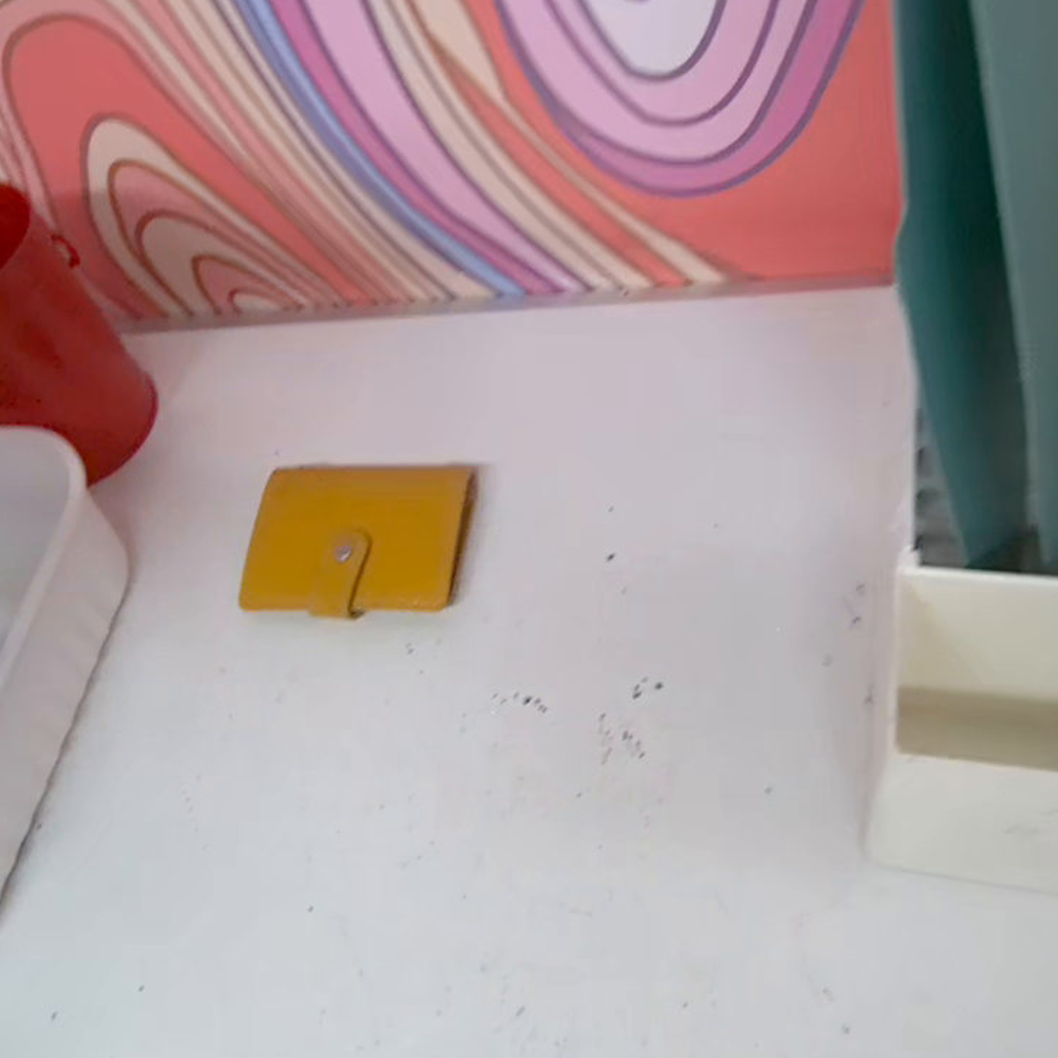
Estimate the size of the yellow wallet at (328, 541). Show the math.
Physical size ≈ 10.5 cm
Edges: (251, 541), (462, 541)
Apparent size = 462 - 251 = 211 px
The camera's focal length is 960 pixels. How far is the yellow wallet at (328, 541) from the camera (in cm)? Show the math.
Distance from the camera = focal length * physical size / apparent size = 960 * 10.5 / 211 = 47.8 cm
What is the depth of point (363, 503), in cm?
46.8
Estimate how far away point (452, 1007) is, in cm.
35.9
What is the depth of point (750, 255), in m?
0.541
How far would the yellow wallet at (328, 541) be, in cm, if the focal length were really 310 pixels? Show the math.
Distance from the camera = focal length * physical size / apparent size = 310 * 10.5 / 211 = 15.4 cm
